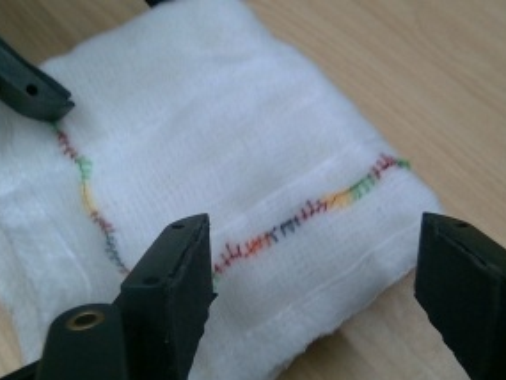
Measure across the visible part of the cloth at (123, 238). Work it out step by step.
True span ≈ 13.0 cm
Endpoints: (18, 333), (315, 68)
Span in the image = √((315 − 18)² + (333 − 68)²) = 398 px
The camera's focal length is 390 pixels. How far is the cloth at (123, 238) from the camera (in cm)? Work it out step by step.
Distance from the camera = focal length × true span / span in the image = 390 × 13.0 / 398 = 12.7 cm
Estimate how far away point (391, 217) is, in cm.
11.8
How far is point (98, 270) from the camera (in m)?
0.10
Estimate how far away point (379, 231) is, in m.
0.12
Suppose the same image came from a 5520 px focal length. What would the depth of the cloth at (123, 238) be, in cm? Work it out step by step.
Distance from the camera = focal length × true span / span in the image = 5520 × 13.0 / 398 = 180.3 cm
